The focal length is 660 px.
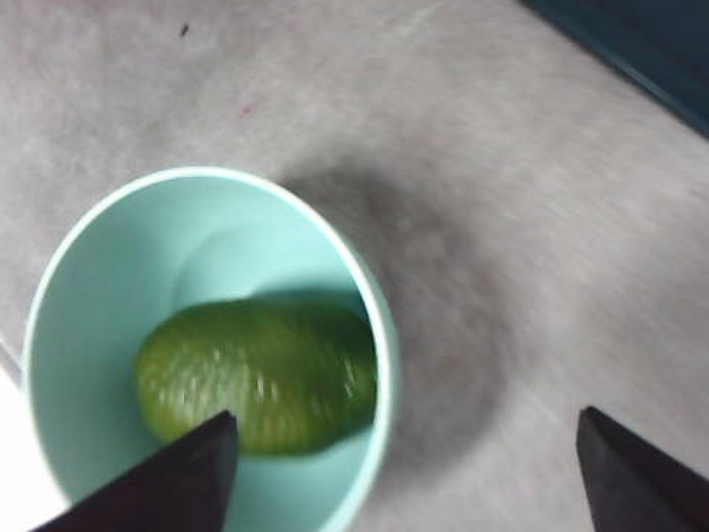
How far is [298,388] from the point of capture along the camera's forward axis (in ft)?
0.622

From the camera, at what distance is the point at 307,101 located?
9.73 inches

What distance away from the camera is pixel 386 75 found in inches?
9.31

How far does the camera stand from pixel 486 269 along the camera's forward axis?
22.0 centimetres

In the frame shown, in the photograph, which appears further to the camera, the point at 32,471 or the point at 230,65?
the point at 32,471

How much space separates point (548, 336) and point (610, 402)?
0.091ft

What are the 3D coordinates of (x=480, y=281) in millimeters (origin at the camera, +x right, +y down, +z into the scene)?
(43, 5, 221)

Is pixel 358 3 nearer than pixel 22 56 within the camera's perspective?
Yes

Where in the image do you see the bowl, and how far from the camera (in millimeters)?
[103, 253], 221 millimeters

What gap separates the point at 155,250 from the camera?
0.233 metres

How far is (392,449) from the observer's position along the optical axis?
0.753 ft

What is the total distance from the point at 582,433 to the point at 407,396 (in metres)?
0.117

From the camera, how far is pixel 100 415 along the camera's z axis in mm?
227

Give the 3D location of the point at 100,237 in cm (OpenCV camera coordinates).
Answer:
(-8.0, -0.9, 21.7)

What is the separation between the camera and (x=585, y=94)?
0.211 meters

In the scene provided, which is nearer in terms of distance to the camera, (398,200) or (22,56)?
(398,200)

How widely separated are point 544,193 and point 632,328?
52 mm

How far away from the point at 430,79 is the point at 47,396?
0.163 metres
